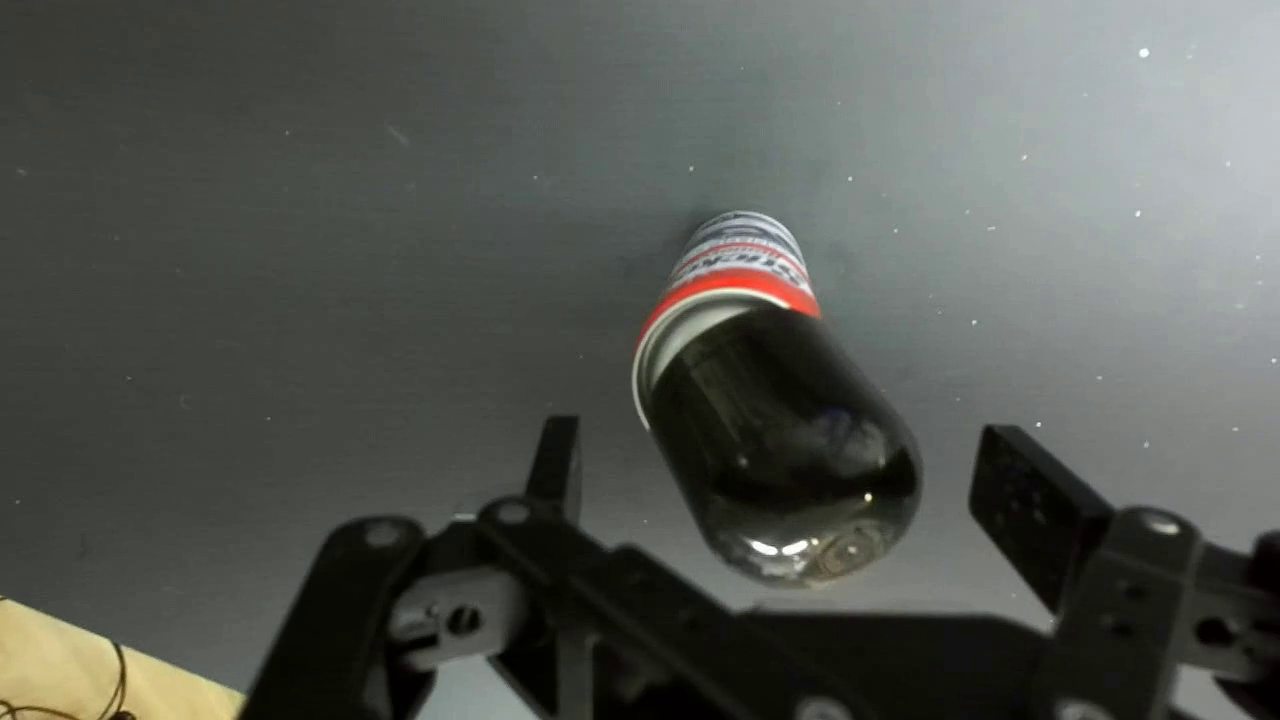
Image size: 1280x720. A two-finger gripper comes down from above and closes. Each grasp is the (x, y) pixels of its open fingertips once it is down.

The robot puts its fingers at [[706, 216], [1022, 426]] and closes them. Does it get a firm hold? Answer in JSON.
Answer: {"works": false, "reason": "slips"}

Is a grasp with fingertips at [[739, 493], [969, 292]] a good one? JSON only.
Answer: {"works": false, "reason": "finger_hits_object"}

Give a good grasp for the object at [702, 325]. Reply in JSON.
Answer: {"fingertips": [[670, 520], [861, 311]]}

